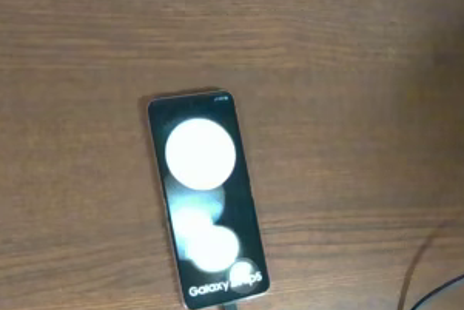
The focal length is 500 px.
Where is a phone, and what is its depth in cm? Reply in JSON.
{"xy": [215, 230], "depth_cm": 39.5}
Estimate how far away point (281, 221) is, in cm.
41.6
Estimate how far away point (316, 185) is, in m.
0.43
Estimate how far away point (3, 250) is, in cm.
36.1
